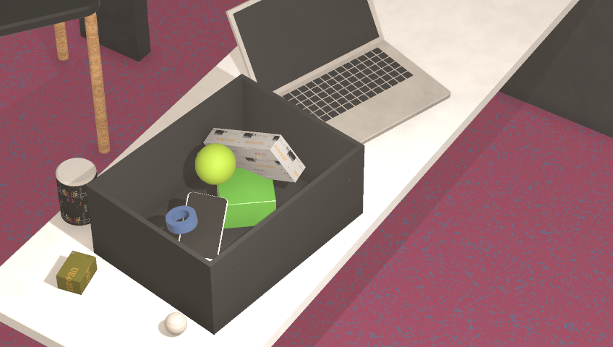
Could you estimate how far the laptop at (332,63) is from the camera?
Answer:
about 3.69 m
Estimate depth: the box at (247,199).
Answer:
about 3.34 m
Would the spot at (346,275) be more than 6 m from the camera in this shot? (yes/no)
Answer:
no
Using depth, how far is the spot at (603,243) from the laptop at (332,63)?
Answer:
about 0.95 m
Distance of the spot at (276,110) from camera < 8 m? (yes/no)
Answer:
yes
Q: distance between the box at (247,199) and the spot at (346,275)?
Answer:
about 0.91 m
